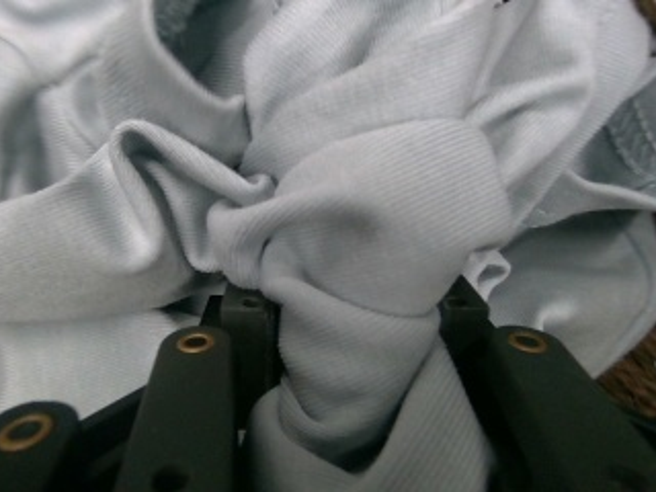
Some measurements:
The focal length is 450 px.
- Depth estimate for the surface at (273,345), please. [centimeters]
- The distance between the lens and the surface at (273,345) is 8.2cm.
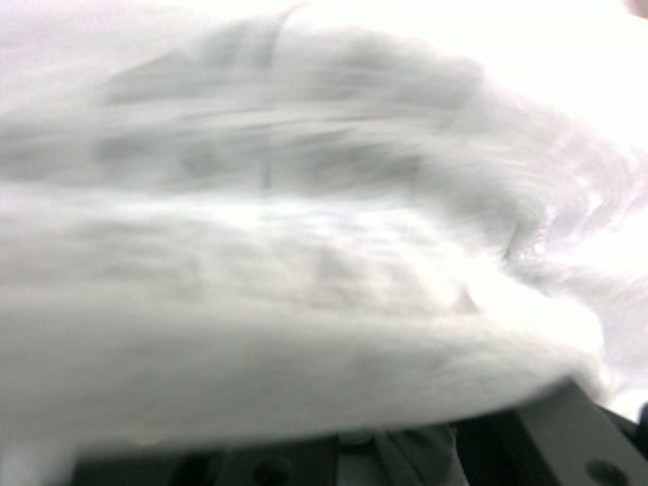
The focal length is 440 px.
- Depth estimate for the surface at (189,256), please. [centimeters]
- The distance between the lens and the surface at (189,256) is 8.8cm.
